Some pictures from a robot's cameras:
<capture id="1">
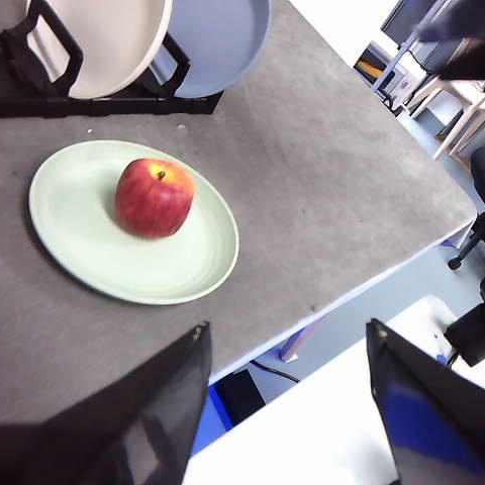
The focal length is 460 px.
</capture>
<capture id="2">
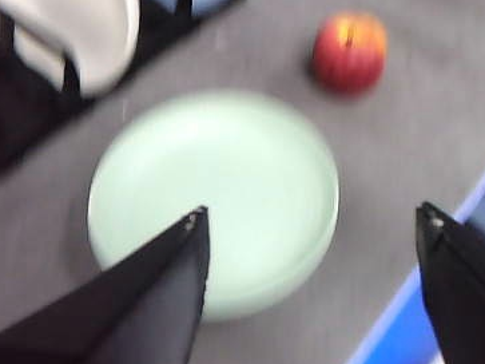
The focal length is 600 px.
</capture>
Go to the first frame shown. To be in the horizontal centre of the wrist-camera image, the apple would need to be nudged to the right.
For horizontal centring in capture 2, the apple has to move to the left.
